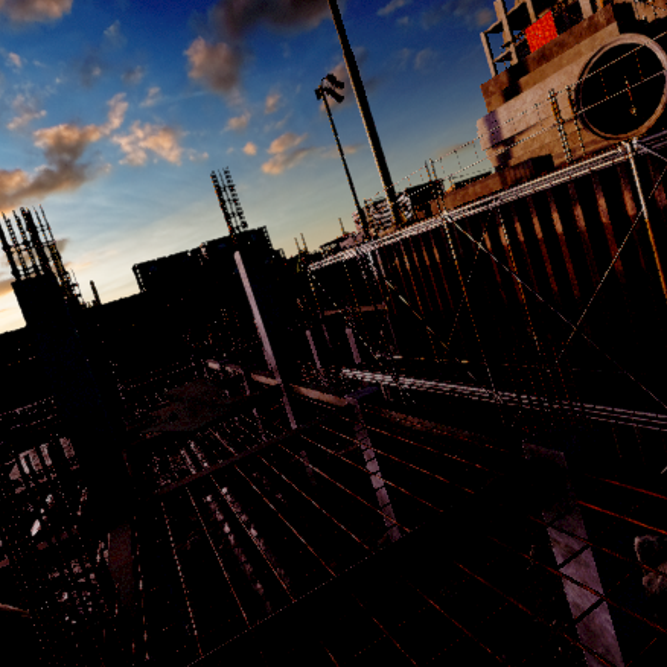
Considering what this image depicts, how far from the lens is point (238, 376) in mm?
19300

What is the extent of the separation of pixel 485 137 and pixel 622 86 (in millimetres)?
5529

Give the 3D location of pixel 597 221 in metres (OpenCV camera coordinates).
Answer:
(4.87, -2.09, 9.05)

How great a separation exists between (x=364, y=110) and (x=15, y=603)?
57.9 feet

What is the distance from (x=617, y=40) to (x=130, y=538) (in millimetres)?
11051

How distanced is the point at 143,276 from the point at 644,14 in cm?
4025

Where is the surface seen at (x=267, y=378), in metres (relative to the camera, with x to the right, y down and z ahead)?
(-2.30, 1.49, 16.51)

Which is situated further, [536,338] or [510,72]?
[510,72]

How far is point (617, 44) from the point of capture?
813 cm

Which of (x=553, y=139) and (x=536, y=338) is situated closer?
(x=536, y=338)

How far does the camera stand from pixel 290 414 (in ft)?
49.1

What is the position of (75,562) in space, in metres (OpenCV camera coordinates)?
(-9.24, 8.12, 17.51)

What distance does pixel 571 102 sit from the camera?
917 cm

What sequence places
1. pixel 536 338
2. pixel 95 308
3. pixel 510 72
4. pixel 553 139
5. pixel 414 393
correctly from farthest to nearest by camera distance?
pixel 95 308 → pixel 414 393 → pixel 510 72 → pixel 553 139 → pixel 536 338

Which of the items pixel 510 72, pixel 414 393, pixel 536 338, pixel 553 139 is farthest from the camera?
pixel 414 393

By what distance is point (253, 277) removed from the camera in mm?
14197

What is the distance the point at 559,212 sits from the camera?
375 inches

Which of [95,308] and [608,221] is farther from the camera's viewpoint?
[95,308]

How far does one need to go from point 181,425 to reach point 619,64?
1282cm

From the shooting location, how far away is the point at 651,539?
7465 millimetres

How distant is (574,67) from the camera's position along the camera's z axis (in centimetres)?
1158

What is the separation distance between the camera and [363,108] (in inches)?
597

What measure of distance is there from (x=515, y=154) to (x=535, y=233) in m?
4.83
